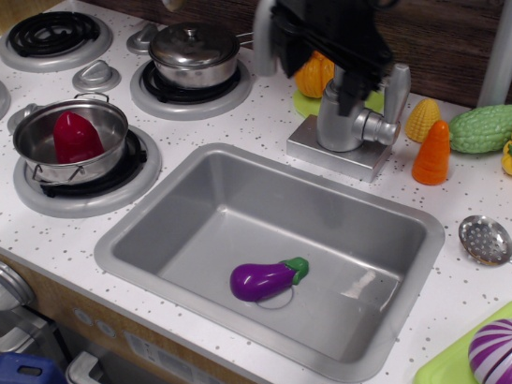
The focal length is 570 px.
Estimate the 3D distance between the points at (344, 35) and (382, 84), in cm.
4.0
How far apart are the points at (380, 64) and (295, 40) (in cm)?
8.1
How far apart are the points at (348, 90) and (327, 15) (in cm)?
5.4
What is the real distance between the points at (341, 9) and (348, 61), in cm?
4.0
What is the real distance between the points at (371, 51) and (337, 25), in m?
0.03
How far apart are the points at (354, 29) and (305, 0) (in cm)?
3.6
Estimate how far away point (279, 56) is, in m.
0.42
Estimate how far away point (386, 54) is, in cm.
35.2
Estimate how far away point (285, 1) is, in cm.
37.4
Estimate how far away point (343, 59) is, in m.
0.38
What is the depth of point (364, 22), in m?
0.36
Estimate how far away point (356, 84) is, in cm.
36.9
